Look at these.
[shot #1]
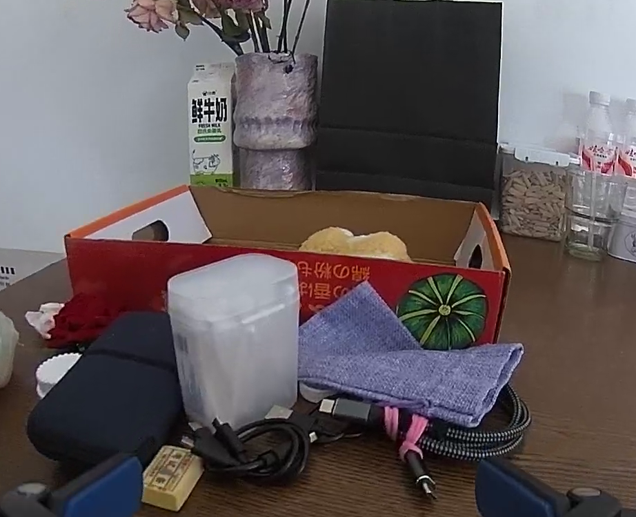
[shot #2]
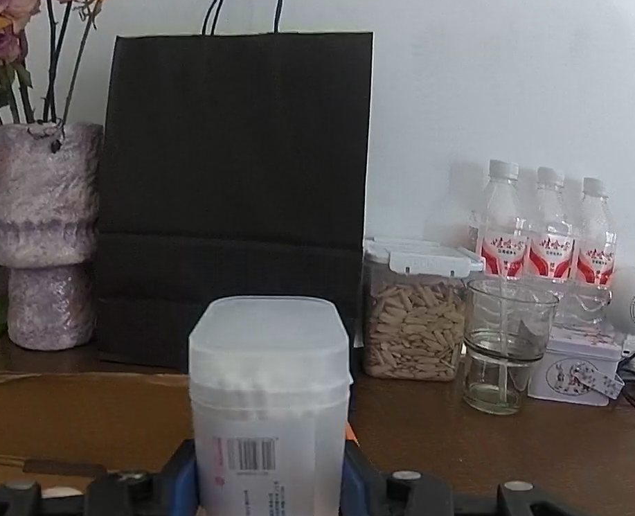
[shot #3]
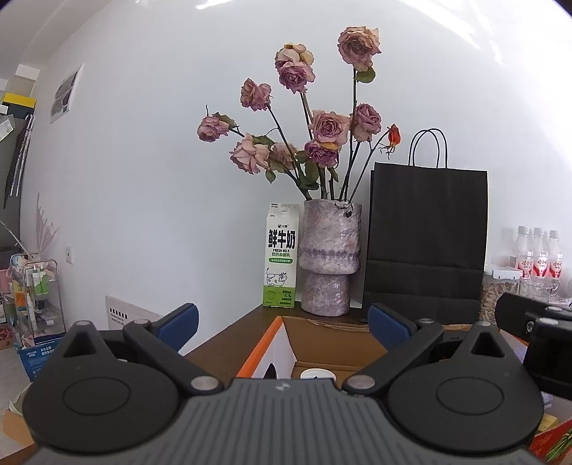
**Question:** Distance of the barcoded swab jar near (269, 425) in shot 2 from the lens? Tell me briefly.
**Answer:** That's 10.6cm.

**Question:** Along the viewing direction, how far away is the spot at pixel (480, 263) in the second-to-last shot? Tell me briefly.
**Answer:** Around 47.6cm.

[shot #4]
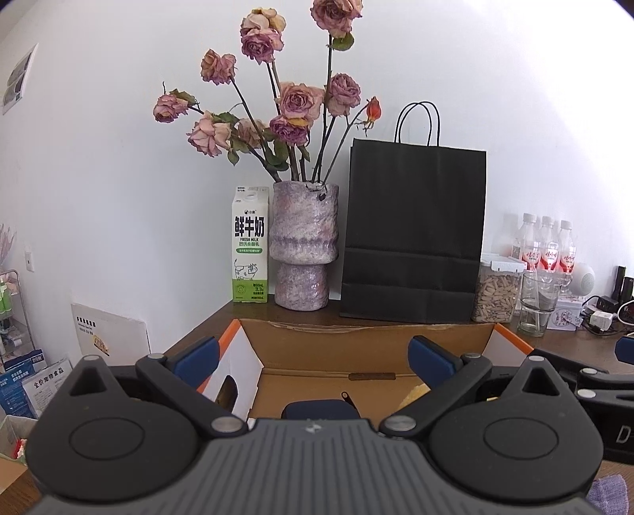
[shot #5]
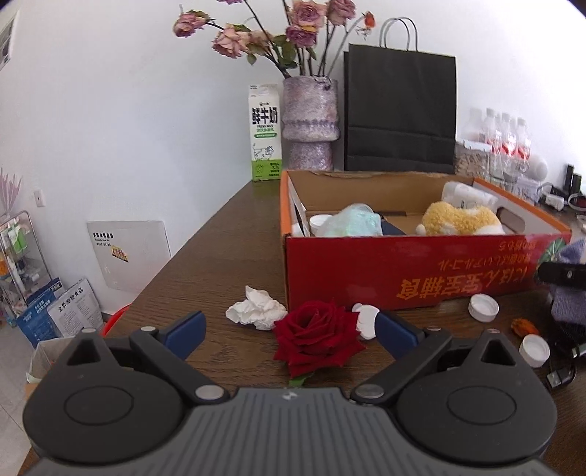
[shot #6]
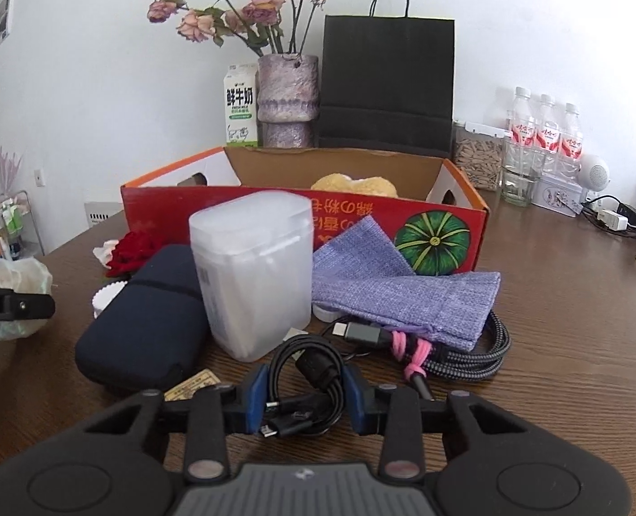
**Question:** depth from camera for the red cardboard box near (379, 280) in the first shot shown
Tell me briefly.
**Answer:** The camera is 32.4cm from the red cardboard box near (379, 280) in the first shot shown.

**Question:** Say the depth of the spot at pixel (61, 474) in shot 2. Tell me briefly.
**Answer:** Looks like 27.5cm.

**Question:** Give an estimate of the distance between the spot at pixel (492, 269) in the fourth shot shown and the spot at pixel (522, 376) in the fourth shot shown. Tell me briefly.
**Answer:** About 48.3cm apart.

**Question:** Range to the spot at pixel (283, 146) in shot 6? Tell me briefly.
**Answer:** Looks like 66.9cm.

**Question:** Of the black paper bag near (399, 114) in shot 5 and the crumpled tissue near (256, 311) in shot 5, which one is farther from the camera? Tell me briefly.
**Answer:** The black paper bag, by depth.

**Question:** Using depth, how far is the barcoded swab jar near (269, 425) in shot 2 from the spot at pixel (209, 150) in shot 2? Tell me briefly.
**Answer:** Around 39.3cm, point to point.

